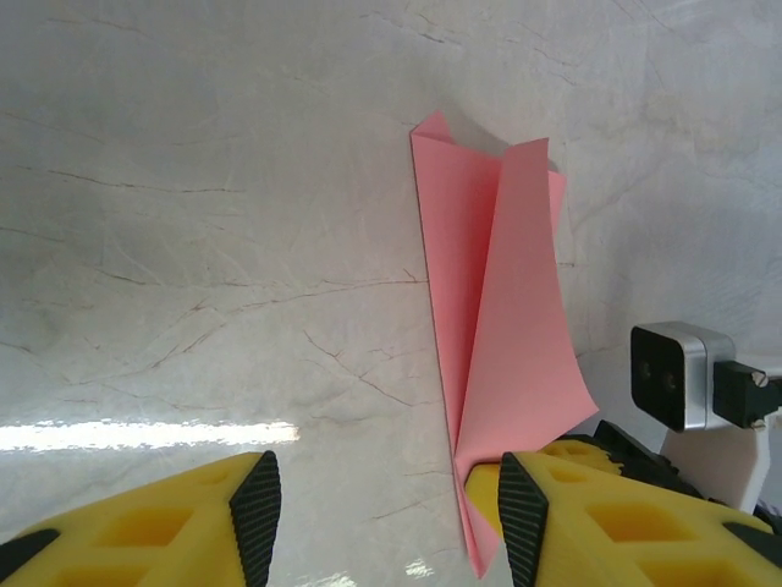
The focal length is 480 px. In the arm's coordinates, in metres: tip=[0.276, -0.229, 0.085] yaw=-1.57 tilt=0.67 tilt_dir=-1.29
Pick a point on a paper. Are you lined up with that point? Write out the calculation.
Paper: at (515, 390)
Where the gripper would land if it went straight down: (249, 361)
Error right in the image ≈ 0.095 m
Error up in the image ≈ -0.029 m
Image right, in the arm's axes = (cos(yaw), sin(yaw)) = (cos(-1.57), sin(-1.57)) = (0.001, -1.000)
Image up, in the arm's axes = (-sin(yaw), cos(yaw)) = (1.000, 0.001)
Move = error right × image right + error up × image up = 0.095 × (0.001, -1.000) + (-0.029) × (1.000, 0.001) = (-0.029, -0.095) m
Goal = tip + move = (0.276, -0.229) + (-0.029, -0.095) = (0.247, -0.324) m
Length of the move = √((-0.029)² + (-0.095)²) = 0.099 m
Lined up (within 0.02 m)? 0.099 ≥ 0.02, so no
